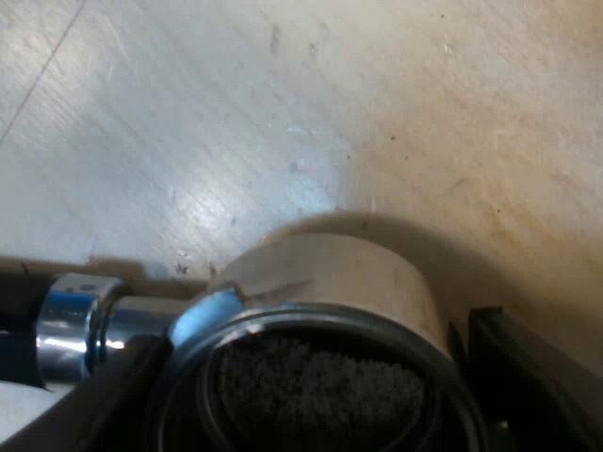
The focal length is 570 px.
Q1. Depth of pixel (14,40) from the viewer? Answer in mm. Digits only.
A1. 134

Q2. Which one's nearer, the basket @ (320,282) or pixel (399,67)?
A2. basket @ (320,282)

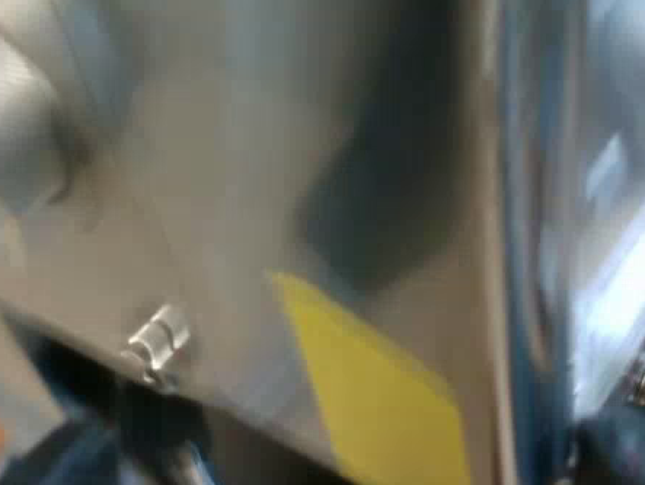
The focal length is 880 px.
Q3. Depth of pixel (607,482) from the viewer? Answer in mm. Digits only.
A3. 104

